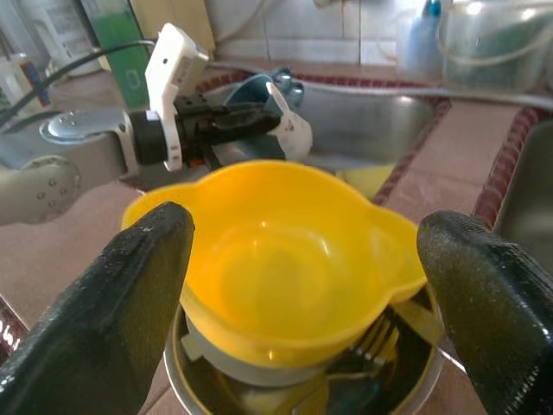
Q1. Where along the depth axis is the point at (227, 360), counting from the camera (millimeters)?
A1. 168 mm

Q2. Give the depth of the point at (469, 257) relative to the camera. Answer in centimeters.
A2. 7.6 cm

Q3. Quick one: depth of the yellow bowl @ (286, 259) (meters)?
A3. 0.199 m

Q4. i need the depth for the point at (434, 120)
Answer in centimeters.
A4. 38.1 cm

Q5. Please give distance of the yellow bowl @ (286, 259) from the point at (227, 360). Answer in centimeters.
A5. 6.1 cm

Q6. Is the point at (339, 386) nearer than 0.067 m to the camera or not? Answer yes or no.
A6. No

